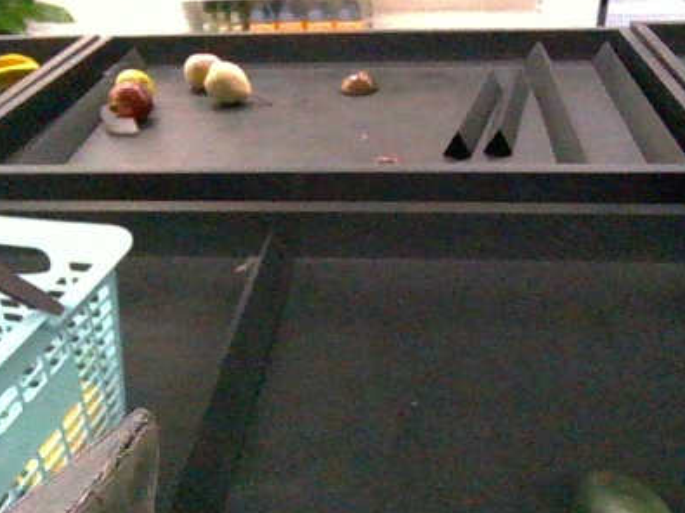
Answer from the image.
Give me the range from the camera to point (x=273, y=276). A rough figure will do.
83 cm.
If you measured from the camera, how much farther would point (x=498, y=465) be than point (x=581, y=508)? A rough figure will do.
8 cm.
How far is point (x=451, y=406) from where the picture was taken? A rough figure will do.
67 cm.
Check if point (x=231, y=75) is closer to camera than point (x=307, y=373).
No.
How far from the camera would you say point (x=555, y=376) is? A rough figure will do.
69 cm.
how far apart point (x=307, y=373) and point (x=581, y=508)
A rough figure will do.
31 cm.
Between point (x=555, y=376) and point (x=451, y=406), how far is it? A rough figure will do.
12 cm.
